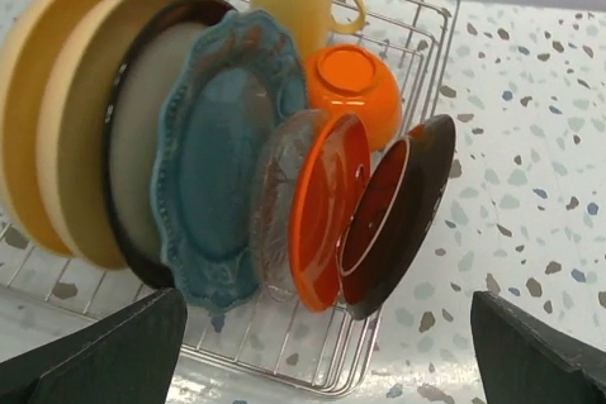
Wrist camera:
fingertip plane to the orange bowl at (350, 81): 29.2 cm.
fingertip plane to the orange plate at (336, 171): 18.1 cm.
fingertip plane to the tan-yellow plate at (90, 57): 15.4 cm.
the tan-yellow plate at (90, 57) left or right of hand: Left.
